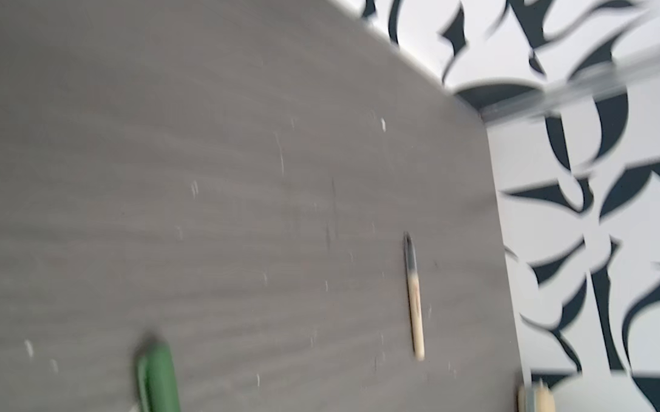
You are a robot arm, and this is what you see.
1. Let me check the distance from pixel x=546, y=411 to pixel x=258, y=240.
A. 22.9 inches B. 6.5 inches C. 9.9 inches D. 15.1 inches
A.
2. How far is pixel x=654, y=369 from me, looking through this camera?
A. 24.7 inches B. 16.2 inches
A.
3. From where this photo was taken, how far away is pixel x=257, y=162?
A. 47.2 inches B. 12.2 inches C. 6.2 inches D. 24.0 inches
B.
